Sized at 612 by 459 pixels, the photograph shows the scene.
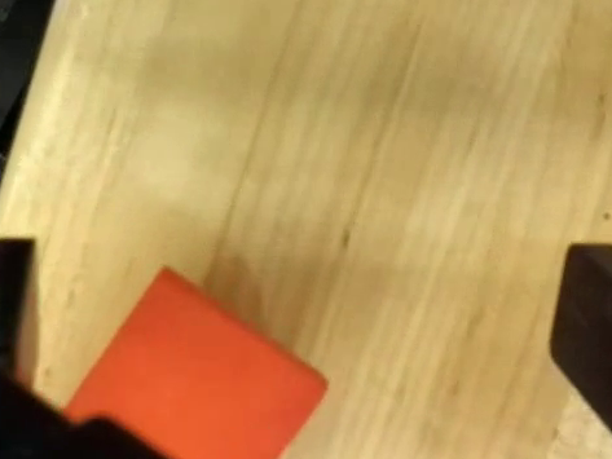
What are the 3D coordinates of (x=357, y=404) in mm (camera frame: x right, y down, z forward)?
(11, 39, 220)

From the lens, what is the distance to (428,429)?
220 mm

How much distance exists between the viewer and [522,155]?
211 mm

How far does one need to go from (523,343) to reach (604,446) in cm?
2.8

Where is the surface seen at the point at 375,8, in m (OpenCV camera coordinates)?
(0.014, -0.047, 0.207)

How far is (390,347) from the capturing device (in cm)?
21.8

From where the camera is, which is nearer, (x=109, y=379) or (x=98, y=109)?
(x=109, y=379)

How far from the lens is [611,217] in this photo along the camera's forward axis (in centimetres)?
21.3

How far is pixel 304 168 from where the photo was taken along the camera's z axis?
211 mm

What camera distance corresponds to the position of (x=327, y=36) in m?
0.208

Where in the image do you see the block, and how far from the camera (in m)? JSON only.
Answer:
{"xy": [198, 383], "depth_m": 0.175}

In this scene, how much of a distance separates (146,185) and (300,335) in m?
0.048

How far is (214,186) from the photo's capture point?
8.34 inches

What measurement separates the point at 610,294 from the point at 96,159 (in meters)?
0.110

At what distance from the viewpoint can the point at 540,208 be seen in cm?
21.3

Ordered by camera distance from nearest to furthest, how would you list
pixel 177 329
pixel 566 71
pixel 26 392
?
pixel 26 392 → pixel 177 329 → pixel 566 71

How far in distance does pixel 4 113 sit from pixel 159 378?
1.089m
